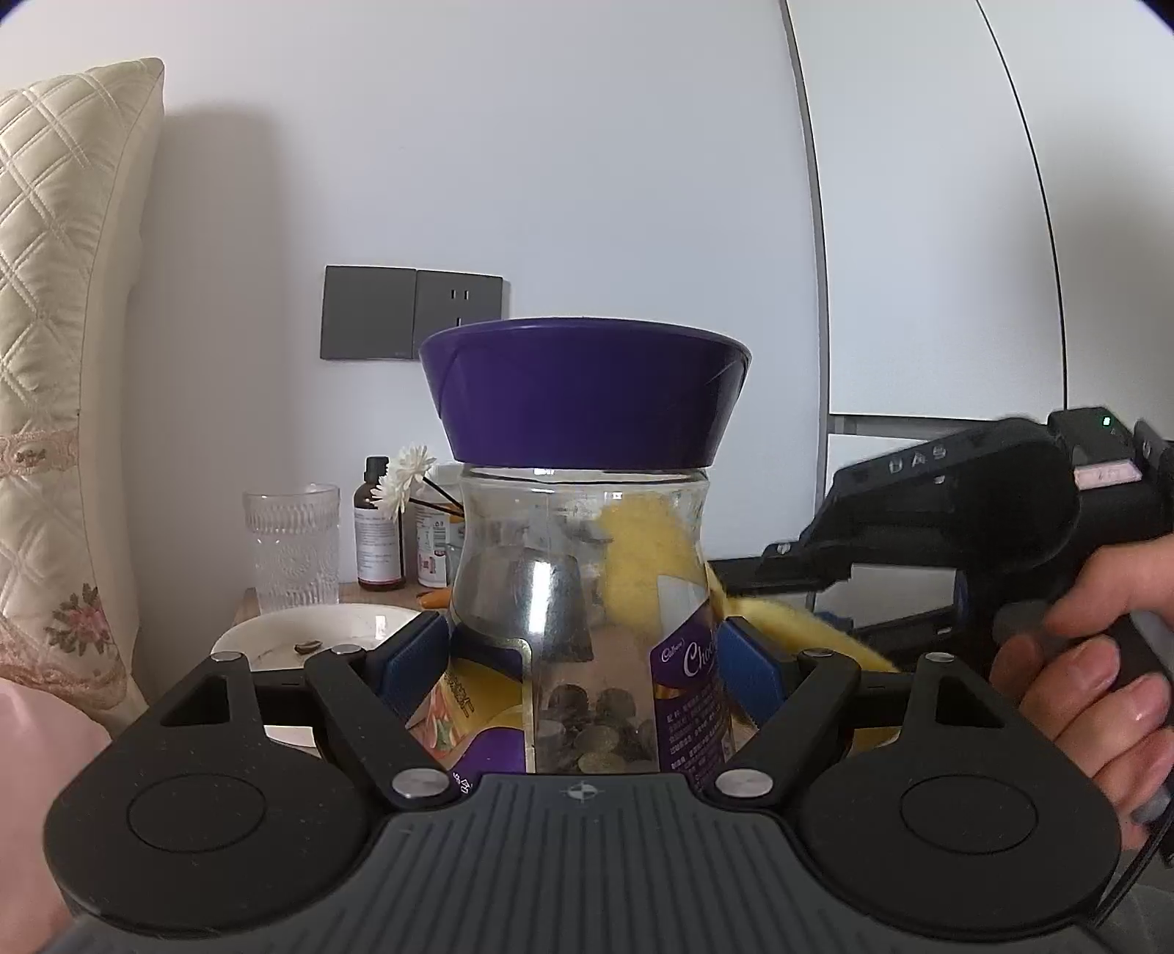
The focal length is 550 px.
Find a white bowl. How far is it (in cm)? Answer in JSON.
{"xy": [266, 641], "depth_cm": 27.5}
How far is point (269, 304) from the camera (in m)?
0.41
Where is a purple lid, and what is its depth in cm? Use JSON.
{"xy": [527, 392], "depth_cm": 11.8}
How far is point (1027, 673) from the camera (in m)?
0.13
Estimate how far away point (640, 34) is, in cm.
52.9
